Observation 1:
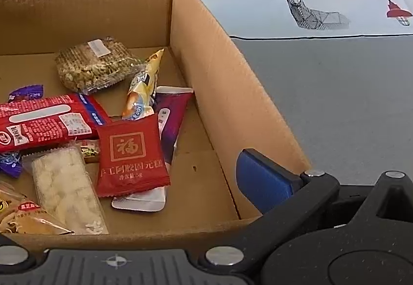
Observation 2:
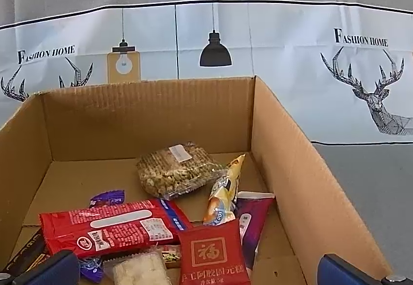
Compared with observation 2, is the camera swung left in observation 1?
no
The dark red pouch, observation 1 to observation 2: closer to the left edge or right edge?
right edge
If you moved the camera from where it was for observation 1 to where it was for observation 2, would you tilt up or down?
up
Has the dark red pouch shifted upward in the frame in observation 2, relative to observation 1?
no
